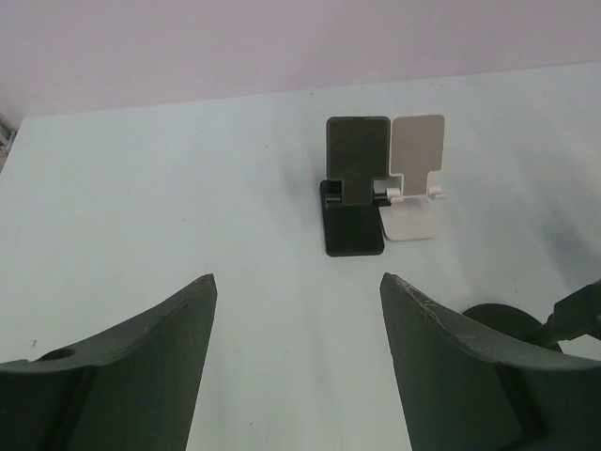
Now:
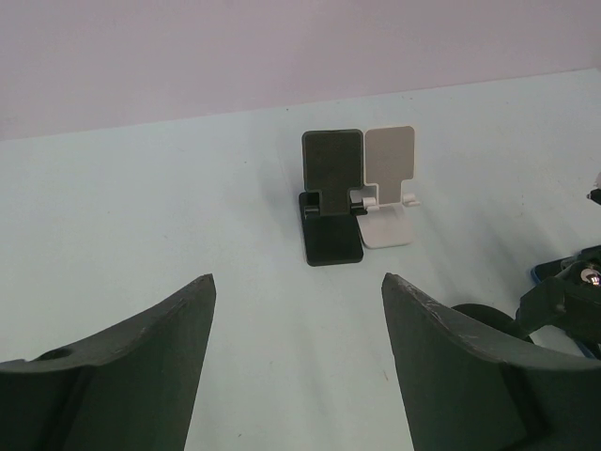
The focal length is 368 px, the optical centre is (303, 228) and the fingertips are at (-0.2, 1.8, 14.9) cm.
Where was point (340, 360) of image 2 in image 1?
[354, 353]
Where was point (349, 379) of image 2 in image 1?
[363, 373]
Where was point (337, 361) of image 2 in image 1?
[351, 354]
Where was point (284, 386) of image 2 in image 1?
[295, 378]
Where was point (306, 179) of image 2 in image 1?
[329, 167]
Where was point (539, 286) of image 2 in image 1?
[577, 293]
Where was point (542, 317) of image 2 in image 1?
[579, 326]
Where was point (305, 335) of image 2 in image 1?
[320, 327]
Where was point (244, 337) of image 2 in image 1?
[258, 327]
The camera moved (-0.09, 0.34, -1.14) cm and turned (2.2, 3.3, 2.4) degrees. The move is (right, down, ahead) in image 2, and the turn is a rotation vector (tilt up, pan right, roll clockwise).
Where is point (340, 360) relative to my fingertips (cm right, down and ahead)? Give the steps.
In image 1: (354, 353)
Lens distortion: small
Without the rotation = (354, 353) rotated by (-2.2, -3.3, -2.4) degrees = (339, 366)
Parallax in y = 366 - 360 = 6 px, too small to triangulate
Depth ≈ 37.8 cm
Right of the camera = (x - centre x) · depth / focal length = (340 - 303) · 37.8 / 368 = 3.8 cm
Down from the camera = (y - centre y) · depth / focal length = (360 - 228) · 37.8 / 368 = 13.6 cm
Offset = (right, down, depth) - fingertips = (3.8, 13.6, 37.8) - (-0.2, 1.8, 14.9) = (4.0, 11.8, 22.9) cm
Between the fingers? no
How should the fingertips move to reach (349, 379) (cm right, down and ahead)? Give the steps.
In image 1: (363, 373)
Lens distortion: small
Without the rotation = (363, 373) rotated by (-2.2, -3.3, -2.4) degrees = (349, 386)
Parallax in y = 386 - 379 = 7 px, too small to triangulate
Depth ≈ 36.7 cm
Right of the camera = (x - centre x) · depth / focal length = (349 - 303) · 36.7 / 368 = 4.6 cm
Down from the camera = (y - centre y) · depth / focal length = (379 - 228) · 36.7 / 368 = 15.1 cm
Offset = (right, down, depth) - fingertips = (4.6, 15.1, 36.7) - (-0.2, 1.8, 14.9) = (4.8, 13.3, 21.8) cm
Between the fingers? no
